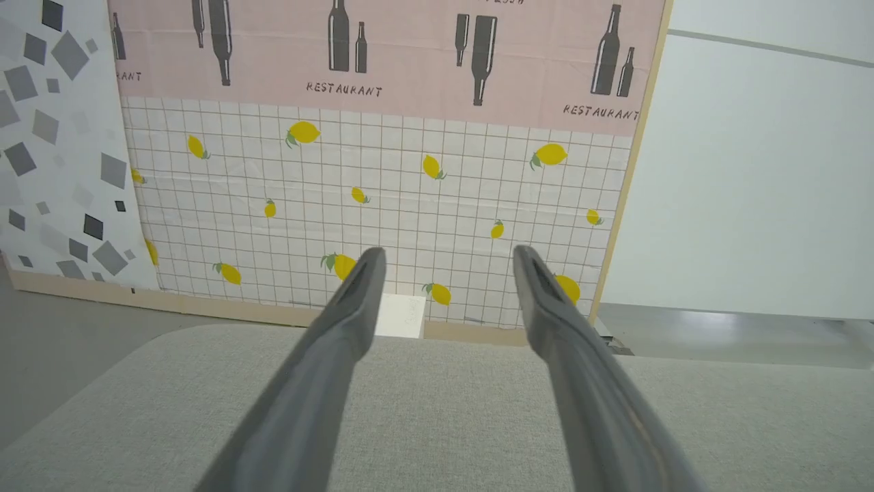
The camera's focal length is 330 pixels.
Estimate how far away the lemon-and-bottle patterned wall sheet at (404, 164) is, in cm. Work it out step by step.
Actual span: about 126.1 cm
Endpoints: (132, 164), (627, 164)
Apparent span = 627 - 132 = 495 px
Depth = focal length * actual span / apparent span = 330 * 126.1 / 495 = 84.1 cm
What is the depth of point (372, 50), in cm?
73.8
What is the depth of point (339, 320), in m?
0.077
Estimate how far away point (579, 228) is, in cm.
84.6
